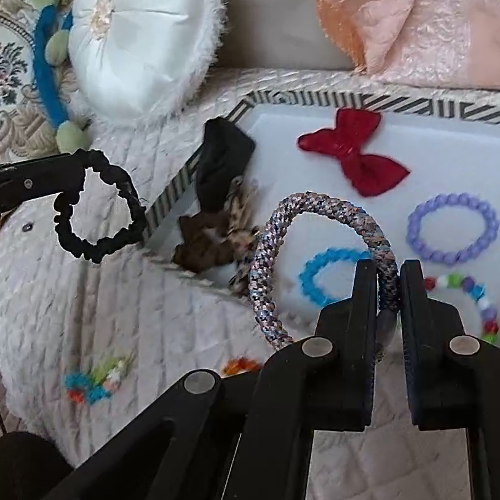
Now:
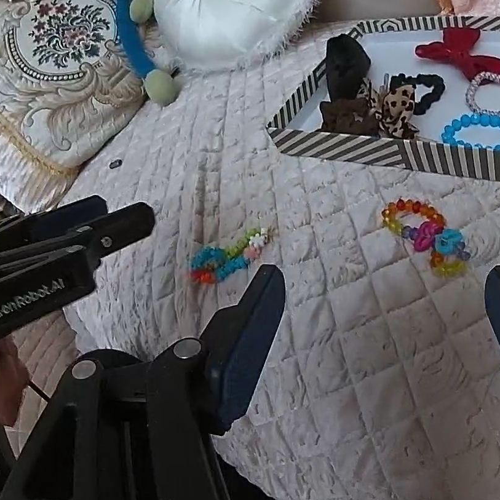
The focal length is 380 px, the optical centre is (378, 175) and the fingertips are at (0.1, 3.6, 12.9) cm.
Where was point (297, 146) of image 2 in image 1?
[157, 264]
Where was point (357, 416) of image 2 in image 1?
out of view
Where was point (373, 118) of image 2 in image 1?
[228, 245]
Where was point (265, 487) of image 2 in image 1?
out of view
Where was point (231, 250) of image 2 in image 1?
[97, 377]
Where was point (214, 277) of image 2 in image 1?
[86, 398]
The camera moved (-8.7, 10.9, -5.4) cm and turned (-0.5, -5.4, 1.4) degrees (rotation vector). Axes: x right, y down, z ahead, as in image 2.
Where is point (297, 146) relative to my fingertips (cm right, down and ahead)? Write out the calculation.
In image 1: (157, 264)
Lens distortion: too large to triangulate
Depth ≈ 36.6 cm
Right of the camera ≈ -8.0 cm
Down from the camera ≈ -2.9 cm
Offset = (right, down, depth) - fingertips = (-8.0, -2.9, 36.6) - (0.1, 3.6, 12.9) = (-8.1, -6.5, 23.7) cm
Between the fingers? no
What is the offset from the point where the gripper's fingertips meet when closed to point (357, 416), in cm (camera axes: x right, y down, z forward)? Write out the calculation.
In image 1: out of view, so can't triangulate
Depth ≈ 19.1 cm
Right of the camera ≈ -1.3 cm
Down from the camera ≈ 14.2 cm
Offset = (right, down, depth) - fingertips = (-1.3, 14.2, 19.1) - (0.1, 3.6, 12.9) = (-1.4, 10.6, 6.2) cm
Between the fingers? no
